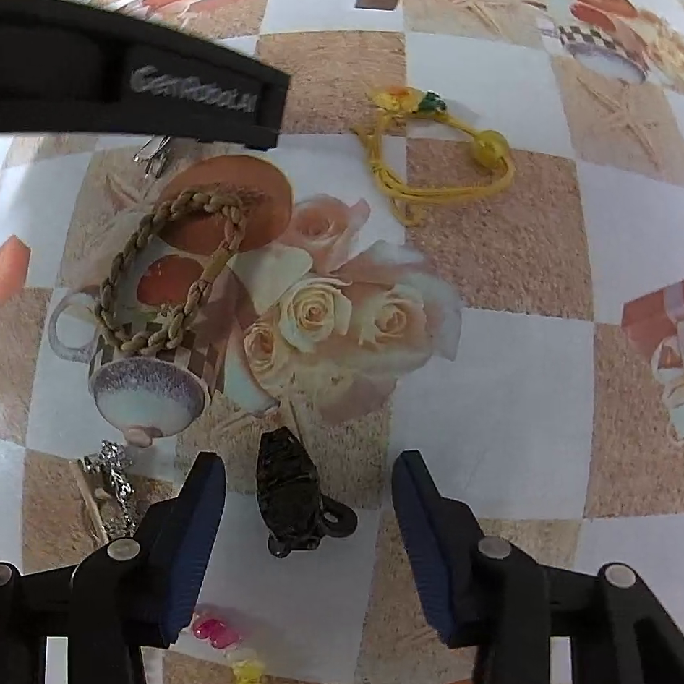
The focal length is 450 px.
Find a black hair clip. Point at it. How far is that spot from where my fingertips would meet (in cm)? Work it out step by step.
Where the fingertips would meet: at (310, 474), depth ≈ 12.9 cm
Black hair clip: at (300, 516), depth ≈ 11.2 cm
Forward = object depth - fingertip depth = 11.2 - 12.9 = -1.7 cm
Right of the fingertips ≈ -0.3 cm
Down from the fingertips ≈ 0.7 cm
Straight-line distance = sqrt(forward^2 + right^2 + down^2) = sqrt((-1.7)^2 + (-0.3)^2 + 0.7^2) = 1.9 cm
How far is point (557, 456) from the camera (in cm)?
11.9
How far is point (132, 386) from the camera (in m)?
0.142
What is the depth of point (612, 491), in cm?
11.3
